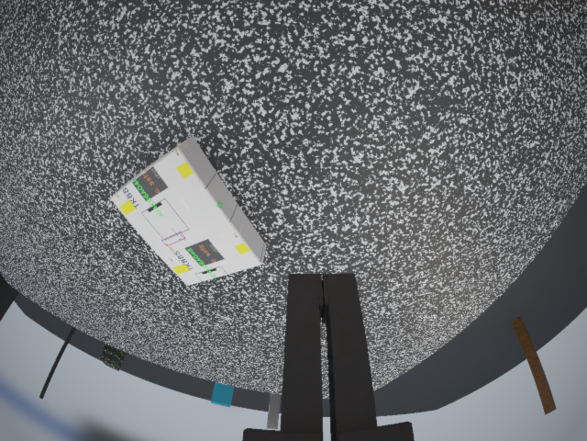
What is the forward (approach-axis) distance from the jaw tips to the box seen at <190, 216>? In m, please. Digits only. 0.047
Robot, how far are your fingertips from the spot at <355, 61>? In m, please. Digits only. 0.118
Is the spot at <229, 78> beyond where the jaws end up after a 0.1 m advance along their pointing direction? no
